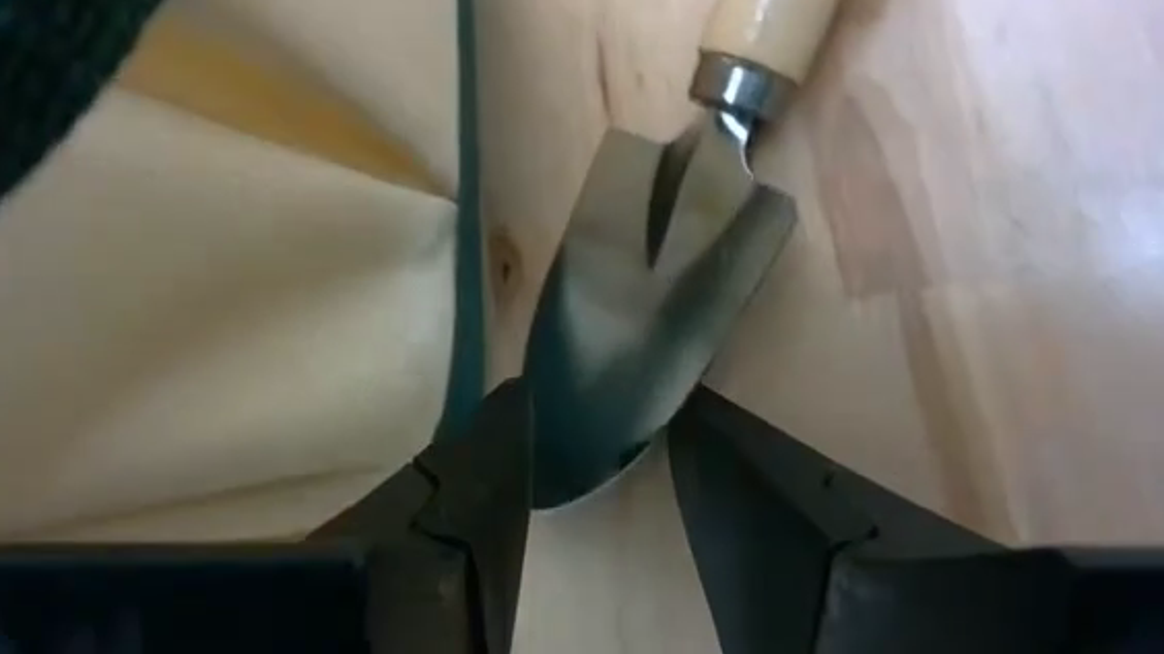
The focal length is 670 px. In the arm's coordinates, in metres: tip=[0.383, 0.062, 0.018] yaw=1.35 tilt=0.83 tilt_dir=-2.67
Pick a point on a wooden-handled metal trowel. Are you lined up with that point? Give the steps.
Wooden-handled metal trowel: pixel (671, 300)
Spot straight below the gripper: (604, 407)
Offset right in the image ≈ 0.015 m
Offset up in the image ≈ 0.016 m
Image right, in the arm's axes = (cos(yaw), sin(yaw)) = (cos(1.35), sin(1.35)) = (0.219, 0.976)
Image up, in the arm's axes = (-sin(yaw), cos(yaw)) = (-0.976, 0.219)
Move = offset right × image right + offset up × image up = 0.015 × (0.219, 0.976) + 0.016 × (-0.976, 0.219) = (-0.012, 0.018) m
Goal = tip + move = (0.383, 0.062) + (-0.012, 0.018) = (0.371, 0.080) m
Length of the move = √((-0.012)² + 0.018²) = 0.022 m
Lined up (within 0.02 m)? 0.022 ≥ 0.02, so no
